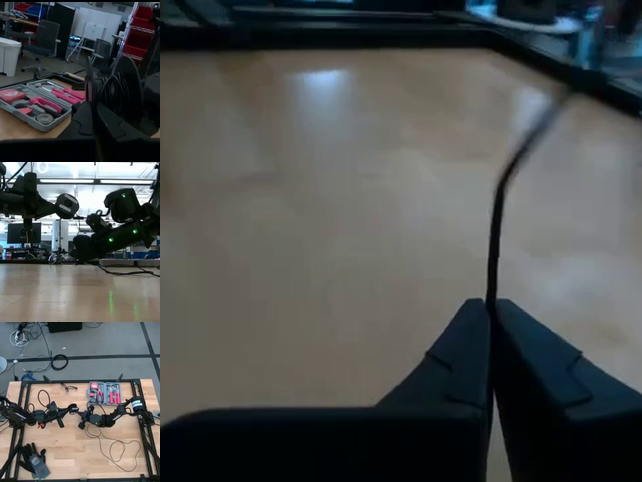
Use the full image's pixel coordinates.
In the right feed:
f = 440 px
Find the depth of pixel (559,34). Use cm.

145.1 centimetres

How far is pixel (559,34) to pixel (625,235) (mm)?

1496 millimetres

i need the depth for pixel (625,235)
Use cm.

20.9 centimetres

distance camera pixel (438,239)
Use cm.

19.7 centimetres

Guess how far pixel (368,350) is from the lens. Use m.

0.145 metres

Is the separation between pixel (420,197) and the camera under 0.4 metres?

Yes

